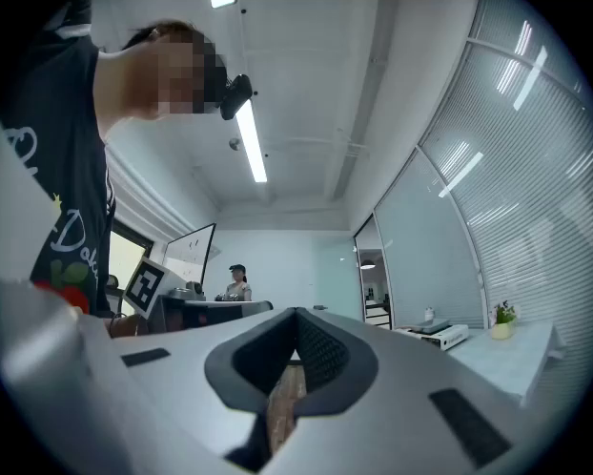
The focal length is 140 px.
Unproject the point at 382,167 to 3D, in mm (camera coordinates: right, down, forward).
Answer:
(1158, -943, 1660)

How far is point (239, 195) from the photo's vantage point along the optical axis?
3238mm

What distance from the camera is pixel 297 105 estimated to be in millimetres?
1630

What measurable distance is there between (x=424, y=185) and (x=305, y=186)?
2443mm

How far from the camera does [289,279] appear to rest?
2.615 m

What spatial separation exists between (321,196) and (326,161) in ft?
3.322

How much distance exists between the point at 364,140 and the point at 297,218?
80.56 inches

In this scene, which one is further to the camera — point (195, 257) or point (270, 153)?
point (270, 153)

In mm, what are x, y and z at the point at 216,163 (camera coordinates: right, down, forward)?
(-1528, -1425, 2390)

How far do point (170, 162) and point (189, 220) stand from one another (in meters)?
1.117

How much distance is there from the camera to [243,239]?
2.998 m

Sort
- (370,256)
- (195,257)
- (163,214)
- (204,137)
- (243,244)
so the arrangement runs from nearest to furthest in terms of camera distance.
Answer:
(195,257), (163,214), (204,137), (243,244), (370,256)

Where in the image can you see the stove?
[437, 336]

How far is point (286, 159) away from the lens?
8.219ft

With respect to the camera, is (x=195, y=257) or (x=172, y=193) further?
(x=172, y=193)

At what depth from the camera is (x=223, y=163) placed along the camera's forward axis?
2404 millimetres

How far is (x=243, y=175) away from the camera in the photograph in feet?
8.981

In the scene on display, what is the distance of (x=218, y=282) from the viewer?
263.9 centimetres
